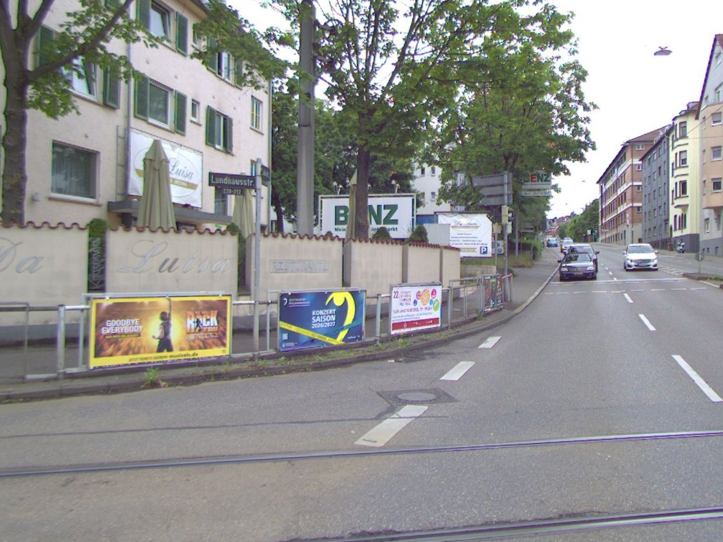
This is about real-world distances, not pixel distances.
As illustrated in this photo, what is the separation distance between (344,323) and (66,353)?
14.2 ft

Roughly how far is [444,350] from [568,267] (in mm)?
18909

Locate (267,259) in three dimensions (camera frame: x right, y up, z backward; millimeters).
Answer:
(-1929, 242, -11832)

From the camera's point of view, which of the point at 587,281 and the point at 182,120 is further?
the point at 587,281

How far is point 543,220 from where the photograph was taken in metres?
58.7

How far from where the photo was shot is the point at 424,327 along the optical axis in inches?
472

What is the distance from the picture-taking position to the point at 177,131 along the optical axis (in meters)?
21.5

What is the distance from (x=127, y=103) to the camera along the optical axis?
18866 mm

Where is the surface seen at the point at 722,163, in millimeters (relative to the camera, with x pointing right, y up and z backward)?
(32696, 9275, -48396)

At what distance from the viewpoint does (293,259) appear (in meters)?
12.3

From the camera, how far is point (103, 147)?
17.9 metres

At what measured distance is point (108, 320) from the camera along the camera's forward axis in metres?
7.63

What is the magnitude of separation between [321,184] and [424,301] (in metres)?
19.8

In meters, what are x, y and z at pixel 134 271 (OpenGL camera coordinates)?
(-4.06, 0.00, -10.44)

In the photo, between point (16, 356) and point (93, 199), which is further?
point (93, 199)

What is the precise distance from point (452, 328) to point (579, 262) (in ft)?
57.4

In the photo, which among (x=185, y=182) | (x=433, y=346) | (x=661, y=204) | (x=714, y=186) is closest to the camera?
(x=433, y=346)

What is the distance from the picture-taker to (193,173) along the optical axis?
21.9 metres

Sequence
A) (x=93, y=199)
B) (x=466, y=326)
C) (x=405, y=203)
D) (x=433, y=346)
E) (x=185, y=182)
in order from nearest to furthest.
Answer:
1. (x=433, y=346)
2. (x=466, y=326)
3. (x=93, y=199)
4. (x=185, y=182)
5. (x=405, y=203)

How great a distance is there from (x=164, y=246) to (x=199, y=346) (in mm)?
3145

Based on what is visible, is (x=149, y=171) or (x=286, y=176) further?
(x=286, y=176)

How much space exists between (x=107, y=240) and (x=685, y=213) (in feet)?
215

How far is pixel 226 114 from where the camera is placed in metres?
24.7
